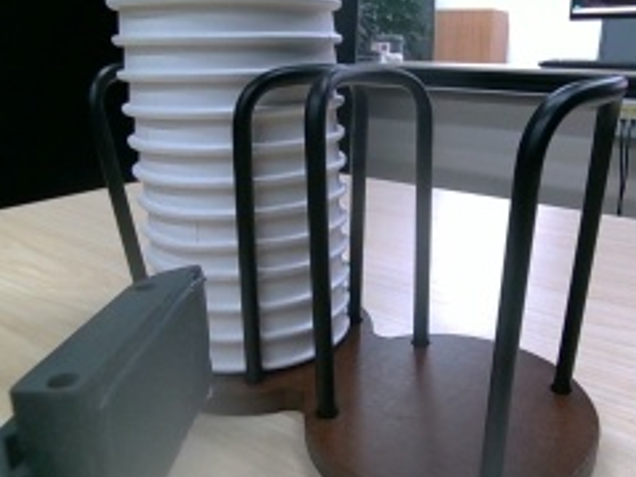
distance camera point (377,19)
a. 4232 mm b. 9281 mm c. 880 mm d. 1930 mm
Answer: a.
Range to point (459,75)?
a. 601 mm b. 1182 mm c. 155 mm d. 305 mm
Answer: b.
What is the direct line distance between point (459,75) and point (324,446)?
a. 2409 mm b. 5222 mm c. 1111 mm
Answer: c.
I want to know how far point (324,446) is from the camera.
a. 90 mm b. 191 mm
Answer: b.
